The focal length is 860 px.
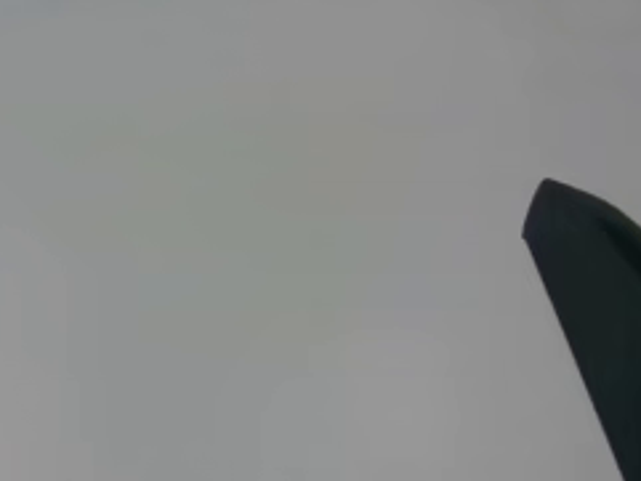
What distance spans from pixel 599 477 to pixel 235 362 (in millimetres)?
112

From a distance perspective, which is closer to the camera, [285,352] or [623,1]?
[285,352]

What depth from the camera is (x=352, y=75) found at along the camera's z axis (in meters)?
0.418

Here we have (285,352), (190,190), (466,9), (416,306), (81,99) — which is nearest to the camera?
(285,352)

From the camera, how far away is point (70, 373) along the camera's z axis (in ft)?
0.879

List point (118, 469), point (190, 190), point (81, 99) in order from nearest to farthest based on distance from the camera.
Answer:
point (118, 469)
point (190, 190)
point (81, 99)

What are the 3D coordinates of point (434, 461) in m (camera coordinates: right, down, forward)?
(0.032, 0.066, 0.269)

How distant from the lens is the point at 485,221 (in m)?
0.353

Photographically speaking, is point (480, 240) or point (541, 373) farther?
point (480, 240)

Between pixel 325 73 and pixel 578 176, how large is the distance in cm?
11.9

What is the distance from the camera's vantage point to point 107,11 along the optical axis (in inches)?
17.07

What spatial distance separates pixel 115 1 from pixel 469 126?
0.192 metres

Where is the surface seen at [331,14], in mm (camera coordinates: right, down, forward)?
(3, -117, 456)

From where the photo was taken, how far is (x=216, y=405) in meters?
0.270

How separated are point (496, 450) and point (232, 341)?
87 mm

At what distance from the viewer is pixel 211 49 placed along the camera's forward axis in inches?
16.50

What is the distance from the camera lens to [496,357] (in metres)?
0.303

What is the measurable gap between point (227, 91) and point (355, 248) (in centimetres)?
11.1

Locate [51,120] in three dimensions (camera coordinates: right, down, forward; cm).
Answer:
(-11.7, -5.3, 36.2)

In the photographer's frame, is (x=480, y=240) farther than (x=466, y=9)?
No

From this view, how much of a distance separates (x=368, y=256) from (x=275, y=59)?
13.5 centimetres

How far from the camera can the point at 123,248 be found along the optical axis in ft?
1.024

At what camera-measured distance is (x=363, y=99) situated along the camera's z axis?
40.3cm
